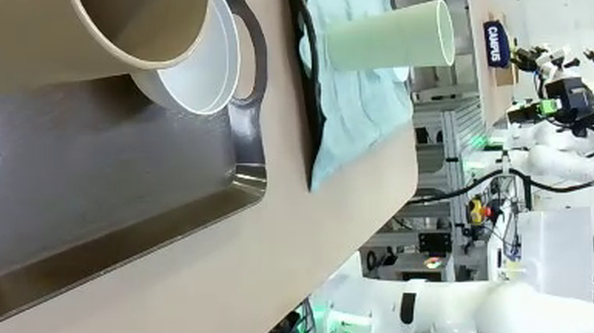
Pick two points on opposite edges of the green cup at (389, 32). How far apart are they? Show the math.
Actual size ~ 7.1 cm
Edges: (388, 13), (391, 67)
Apparent size = sqrt((391 - 388)**2 + (67 - 13)**2) = 54 px
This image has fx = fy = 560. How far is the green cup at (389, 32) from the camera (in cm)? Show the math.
Depth = focal length * actual size / apparent size = 560 * 7.1 / 54 = 73.6 cm
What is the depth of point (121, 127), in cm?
41.4
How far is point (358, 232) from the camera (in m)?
0.829
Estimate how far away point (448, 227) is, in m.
2.542
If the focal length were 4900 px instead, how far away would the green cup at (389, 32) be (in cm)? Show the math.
Depth = focal length * actual size / apparent size = 4900 * 7.1 / 54 = 644.3 cm
